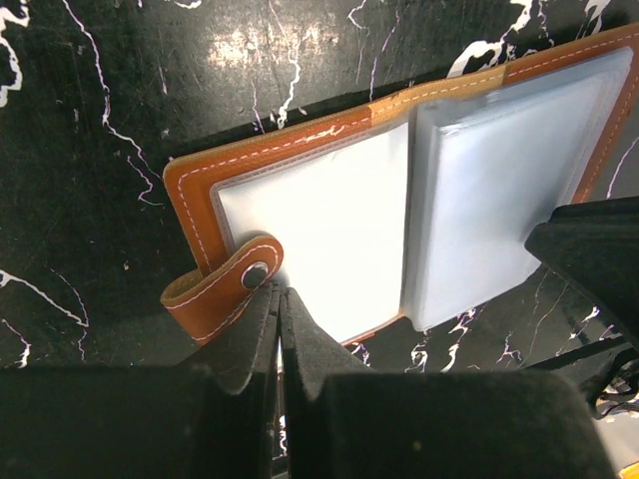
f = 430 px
Which sits in front relative to the camera, the surface at [571, 267] or the surface at [579, 331]? surface at [571, 267]
What's the difference between how far the surface at [619, 341] is and how far the surface at [361, 325] is from the camera? Report lengths in inches. Just the number. 6.0
I'd like to know the distance between the surface at [619, 341] and the surface at [341, 168]. Report lengths in inches. Just the number. 12.4
Is the camera more than 10 inches away from the surface at [341, 168]? No
Judging from the image, how far is the surface at [579, 331] from the surface at [402, 162]? Report lengths in inches. Just the number. 9.1
distance camera the surface at [452, 150]
Report lengths in inches. Just the number. 5.0
What's the depth of the surface at [402, 162] in this frame? Report lengths in inches. Just the number. 5.3
